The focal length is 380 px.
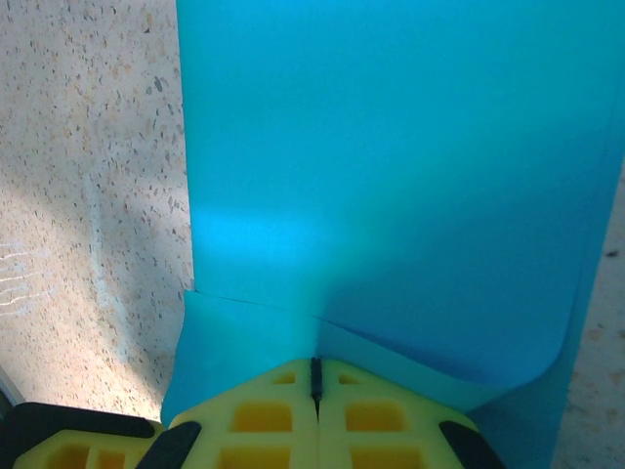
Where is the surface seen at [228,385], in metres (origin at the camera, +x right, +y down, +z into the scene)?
(-0.028, 0.047, 0.122)

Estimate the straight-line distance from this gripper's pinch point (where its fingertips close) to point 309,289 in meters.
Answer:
0.022

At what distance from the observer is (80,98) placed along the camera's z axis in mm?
152

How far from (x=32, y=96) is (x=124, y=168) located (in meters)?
0.094

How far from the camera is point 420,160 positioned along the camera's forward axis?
0.225ft

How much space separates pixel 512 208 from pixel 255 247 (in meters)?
0.063

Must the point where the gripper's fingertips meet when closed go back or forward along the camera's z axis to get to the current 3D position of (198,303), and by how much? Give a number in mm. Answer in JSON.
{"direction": "forward", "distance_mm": 31}

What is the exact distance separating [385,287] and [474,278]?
18mm

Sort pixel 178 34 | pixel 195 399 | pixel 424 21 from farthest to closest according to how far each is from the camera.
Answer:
pixel 195 399, pixel 178 34, pixel 424 21

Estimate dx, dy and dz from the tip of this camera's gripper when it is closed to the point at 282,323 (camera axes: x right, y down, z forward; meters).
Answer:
(-0.010, -0.012, 0.007)

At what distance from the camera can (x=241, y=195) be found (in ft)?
0.332

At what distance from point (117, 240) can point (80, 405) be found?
14.7 cm

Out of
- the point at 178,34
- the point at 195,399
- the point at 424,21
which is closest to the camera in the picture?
the point at 424,21

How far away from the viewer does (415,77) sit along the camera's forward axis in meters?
0.066

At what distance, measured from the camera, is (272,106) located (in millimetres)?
88

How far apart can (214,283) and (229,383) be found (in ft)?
0.108

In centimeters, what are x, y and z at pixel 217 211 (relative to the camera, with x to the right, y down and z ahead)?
(-2.8, -0.8, 10.9)

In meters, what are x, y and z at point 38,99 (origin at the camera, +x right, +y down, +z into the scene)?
(-0.132, -0.067, 0.181)

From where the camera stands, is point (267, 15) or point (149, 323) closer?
point (267, 15)

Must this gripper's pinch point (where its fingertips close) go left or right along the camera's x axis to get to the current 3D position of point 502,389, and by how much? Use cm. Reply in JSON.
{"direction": "right", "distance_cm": 3.2}

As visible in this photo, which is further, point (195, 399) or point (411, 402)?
point (195, 399)

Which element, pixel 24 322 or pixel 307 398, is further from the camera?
pixel 24 322

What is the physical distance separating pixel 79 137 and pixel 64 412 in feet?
0.360

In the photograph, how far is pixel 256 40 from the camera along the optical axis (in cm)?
8.8

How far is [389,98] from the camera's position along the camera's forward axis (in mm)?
70

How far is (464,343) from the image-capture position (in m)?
0.070

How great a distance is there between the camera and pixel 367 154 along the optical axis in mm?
75
